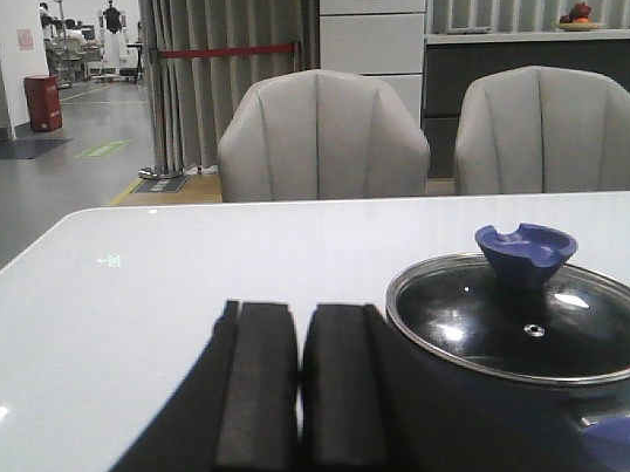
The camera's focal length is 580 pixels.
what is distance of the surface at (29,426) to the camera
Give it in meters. The surface at (29,426) sits about 0.423 m away.
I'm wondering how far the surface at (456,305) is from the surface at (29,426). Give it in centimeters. Estimated: 31.3 cm.
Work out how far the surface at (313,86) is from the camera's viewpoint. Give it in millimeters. About 1269 mm.
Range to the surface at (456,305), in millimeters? It's about 379 mm away.
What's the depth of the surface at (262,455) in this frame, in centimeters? Estimated at 8.1 cm.
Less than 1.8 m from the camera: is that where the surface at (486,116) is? Yes.
